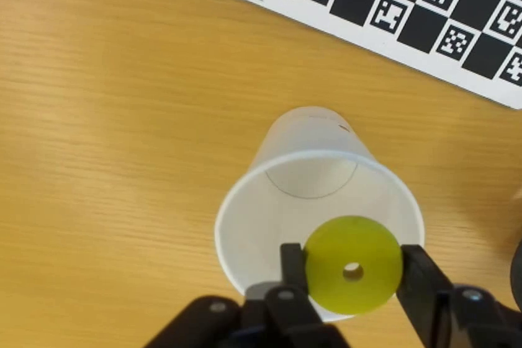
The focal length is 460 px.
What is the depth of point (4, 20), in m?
0.26
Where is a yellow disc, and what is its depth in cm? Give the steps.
Pixel: (354, 245)
Edge pixels: (353, 216), (353, 314)
Size in pixels = 314 - 216 = 98 px
True size: about 3.7 cm
Distance from the camera = focal length * true size / size in pixels = 460 * 3.7 / 98 = 17.4 cm
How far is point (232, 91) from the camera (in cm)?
27.1
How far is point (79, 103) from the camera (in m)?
0.28
